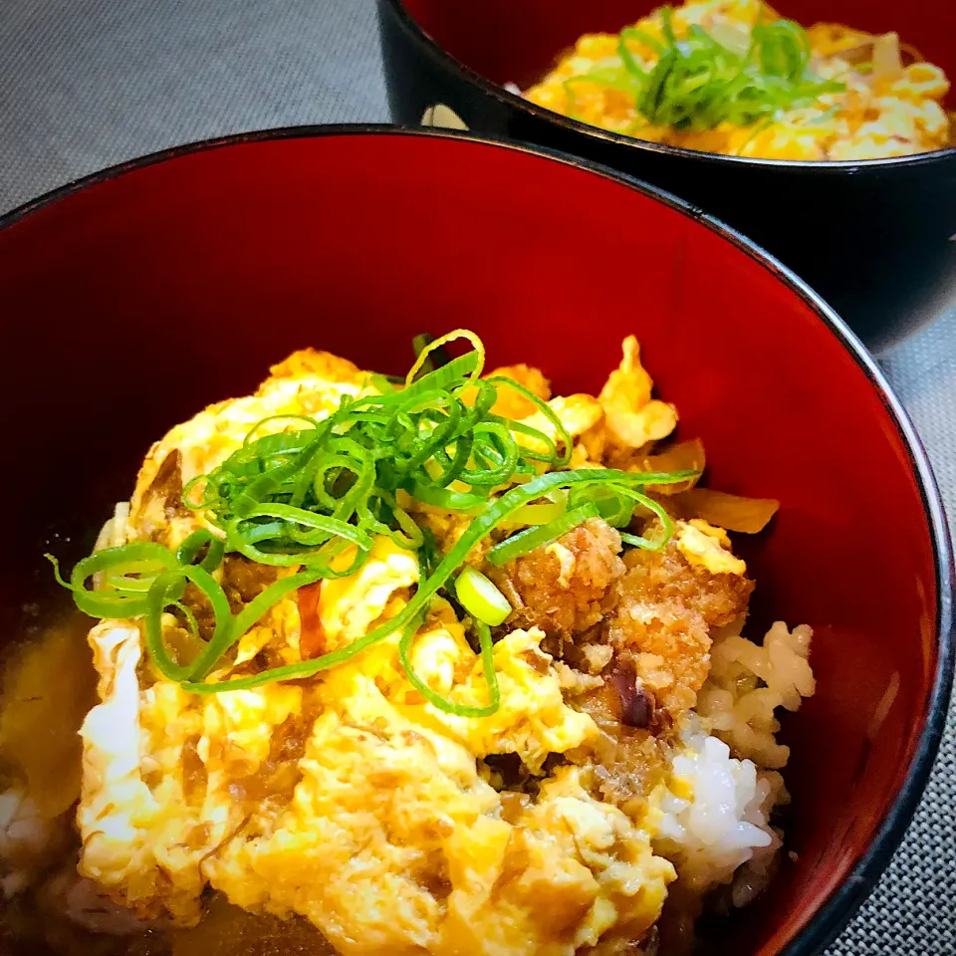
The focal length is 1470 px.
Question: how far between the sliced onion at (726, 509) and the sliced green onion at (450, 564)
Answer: Approximately 0.05 m.

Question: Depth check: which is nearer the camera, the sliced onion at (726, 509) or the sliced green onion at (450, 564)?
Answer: That's the sliced green onion.

